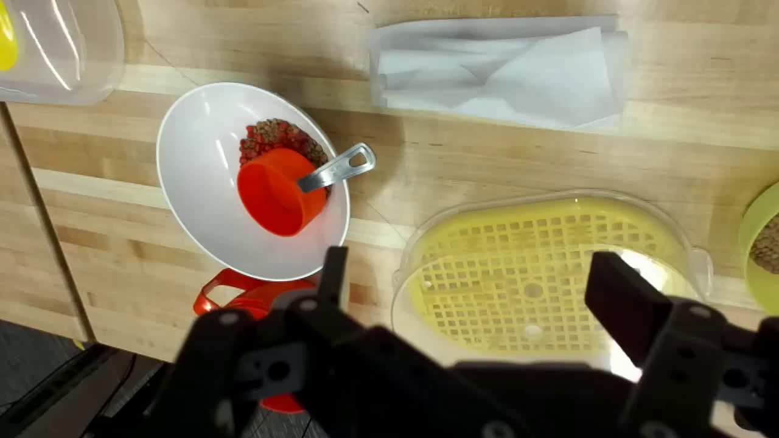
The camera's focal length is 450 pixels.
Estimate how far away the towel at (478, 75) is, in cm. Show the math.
Actual span ≈ 18.6 cm
Endpoints: (371, 78), (623, 71)
Apparent span = √((623 - 371)² + (78 - 71)²) = 252 px
Depth = focal length × actual span / apparent span = 450 × 18.6 / 252 = 33.2 cm
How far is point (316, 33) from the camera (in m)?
0.365
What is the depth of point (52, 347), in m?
2.135
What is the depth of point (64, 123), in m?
0.493
